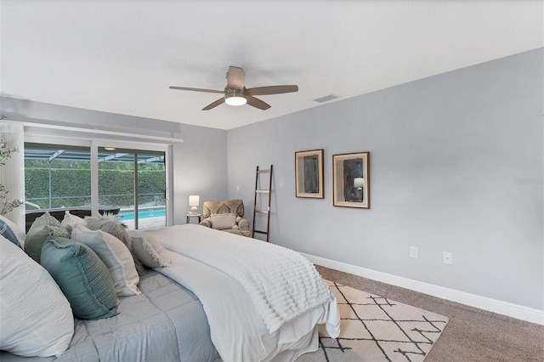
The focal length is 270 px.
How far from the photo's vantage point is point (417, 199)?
10.2 feet

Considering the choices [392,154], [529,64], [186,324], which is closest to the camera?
[186,324]

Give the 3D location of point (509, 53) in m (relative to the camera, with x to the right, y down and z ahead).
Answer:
(2.18, -1.16, 2.50)

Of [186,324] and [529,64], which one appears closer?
[186,324]

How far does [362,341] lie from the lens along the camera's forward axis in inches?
84.8

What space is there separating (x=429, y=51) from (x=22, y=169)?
194 inches

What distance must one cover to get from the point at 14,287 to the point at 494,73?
377 centimetres

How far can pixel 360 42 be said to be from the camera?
227 centimetres

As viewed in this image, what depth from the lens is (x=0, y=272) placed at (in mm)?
1024

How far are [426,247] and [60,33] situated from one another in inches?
156

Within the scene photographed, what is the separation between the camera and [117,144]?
451 centimetres

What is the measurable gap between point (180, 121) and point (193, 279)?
12.8 feet

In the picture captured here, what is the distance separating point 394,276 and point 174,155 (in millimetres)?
4033

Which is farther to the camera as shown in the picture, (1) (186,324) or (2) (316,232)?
(2) (316,232)

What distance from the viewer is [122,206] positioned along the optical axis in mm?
4602

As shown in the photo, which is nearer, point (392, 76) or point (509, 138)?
point (509, 138)

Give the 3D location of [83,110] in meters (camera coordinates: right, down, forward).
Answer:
(-2.83, -1.05, 4.10)

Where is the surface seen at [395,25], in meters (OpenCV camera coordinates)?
(0.92, -1.16, 2.03)

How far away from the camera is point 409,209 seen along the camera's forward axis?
10.5 ft

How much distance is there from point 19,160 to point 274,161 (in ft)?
11.7

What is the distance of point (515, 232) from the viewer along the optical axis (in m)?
2.52

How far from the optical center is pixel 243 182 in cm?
542

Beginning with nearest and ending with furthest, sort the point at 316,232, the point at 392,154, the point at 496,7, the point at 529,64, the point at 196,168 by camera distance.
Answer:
the point at 496,7
the point at 529,64
the point at 392,154
the point at 316,232
the point at 196,168
